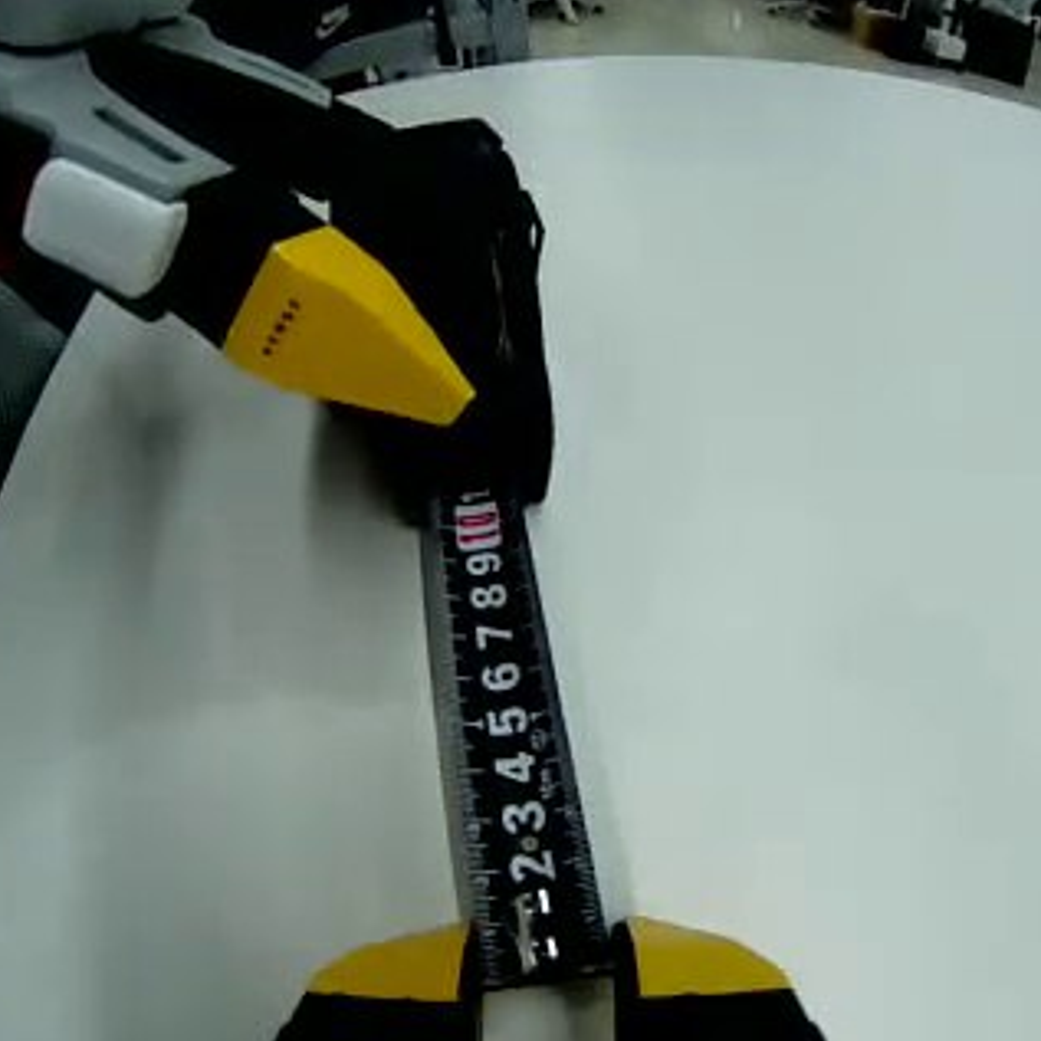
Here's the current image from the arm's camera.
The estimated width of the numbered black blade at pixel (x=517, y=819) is 24 mm.
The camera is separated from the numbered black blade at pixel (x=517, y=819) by 121 mm.
